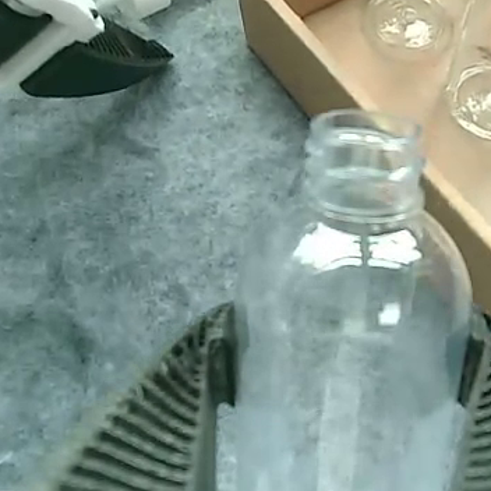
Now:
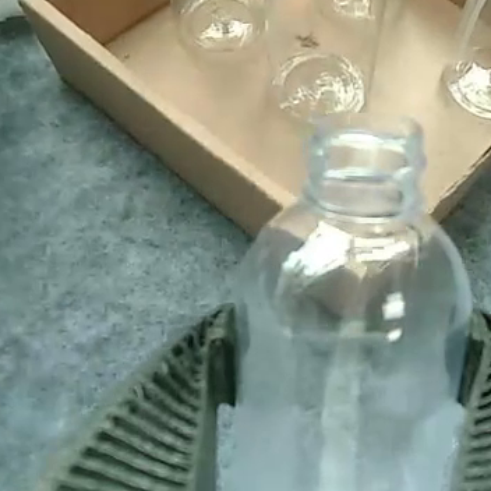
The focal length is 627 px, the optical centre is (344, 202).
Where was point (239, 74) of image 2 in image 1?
[414, 74]
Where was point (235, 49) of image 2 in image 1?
[412, 48]
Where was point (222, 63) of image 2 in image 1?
[399, 60]
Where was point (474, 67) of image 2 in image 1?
out of view
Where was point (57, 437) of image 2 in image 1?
hidden
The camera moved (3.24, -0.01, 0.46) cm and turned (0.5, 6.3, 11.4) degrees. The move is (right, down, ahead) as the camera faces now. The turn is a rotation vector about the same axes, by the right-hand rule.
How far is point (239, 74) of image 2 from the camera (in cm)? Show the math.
Same point in image 1: (414, 74)
Lens distortion: small
Corrected for the turn = (414, 74) rotated by (-0.5, -6.3, -11.4) degrees = (319, 76)
Disparity in x = 319 - 239 = 80 px
Pixels from centre = 319 - 344 = -25 px
Depth = (focal length × move right - pixels from centre × move ahead) / disparity = (627 × 3.24 - (-25) × 0.46) / 80 = (2031.48 - (-11.5)) / 80 = 2042.98 / 80 = 25.5 cm
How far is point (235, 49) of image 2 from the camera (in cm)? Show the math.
Same point in image 1: (412, 48)
Lens distortion: small
Corrected for the turn = (412, 48) rotated by (-0.5, -6.3, -11.4) degrees = (312, 51)
Disparity in x = 312 - 235 = 77 px
Pixels from centre = 312 - 344 = -32 px
Depth = (focal length × move right - pixels from centre × move ahead) / disparity = (627 × 3.24 - (-32) × 0.46) / 77 = (2031.48 - (-14.72)) / 77 = 2046.2 / 77 = 26.6 cm
